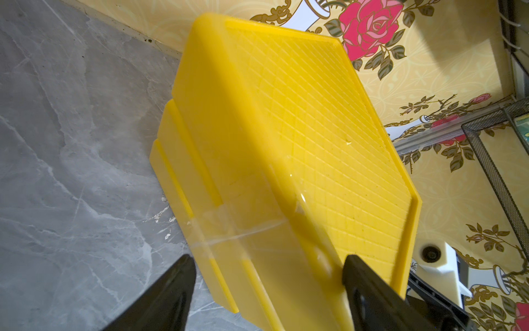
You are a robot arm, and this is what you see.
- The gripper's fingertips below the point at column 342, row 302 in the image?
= No.
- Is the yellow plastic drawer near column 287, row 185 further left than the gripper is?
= No.
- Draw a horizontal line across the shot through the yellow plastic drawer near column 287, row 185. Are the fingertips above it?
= No.
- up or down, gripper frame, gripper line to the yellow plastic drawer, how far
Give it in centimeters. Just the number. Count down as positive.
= -3.7
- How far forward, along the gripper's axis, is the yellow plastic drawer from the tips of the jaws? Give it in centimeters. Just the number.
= 1.3
